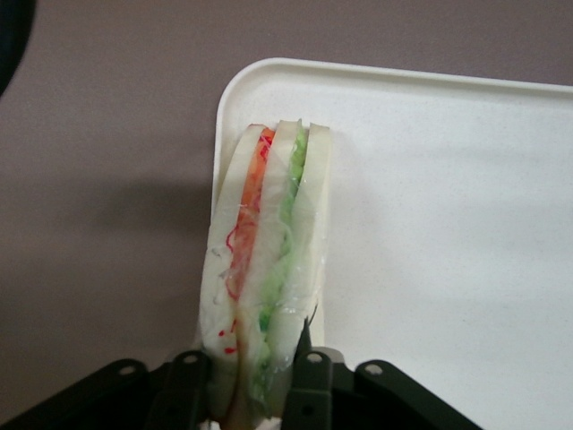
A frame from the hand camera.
The planar move that aligns the end effector with the sandwich at column 268, row 268 is 5 millimeters to the right and 41 millimeters up.
